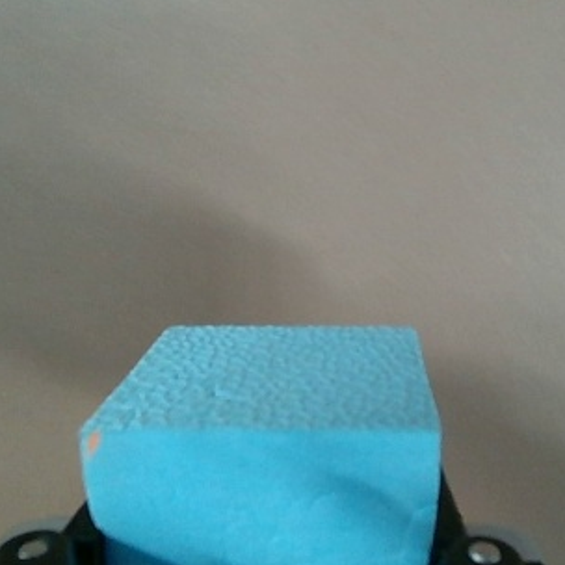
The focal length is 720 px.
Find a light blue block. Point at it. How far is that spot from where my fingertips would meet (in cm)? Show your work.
Where the fingertips would meet: pixel (280, 505), depth ~ 16.4 cm
Light blue block: pixel (259, 458), depth ~ 11.4 cm
Ahead = object depth - fingertip depth = 11.4 - 16.4 = -5.0 cm
Right of the fingertips ~ 0.0 cm
Down from the fingertips ~ -2.7 cm
Distance = sqrt(ahead**2 + right**2 + down**2) = sqrt((-5.0)**2 + 0.0**2 + (-2.7)**2) = 5.7 cm
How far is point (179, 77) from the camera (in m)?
0.25
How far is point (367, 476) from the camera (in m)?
0.11
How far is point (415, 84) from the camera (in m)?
0.24
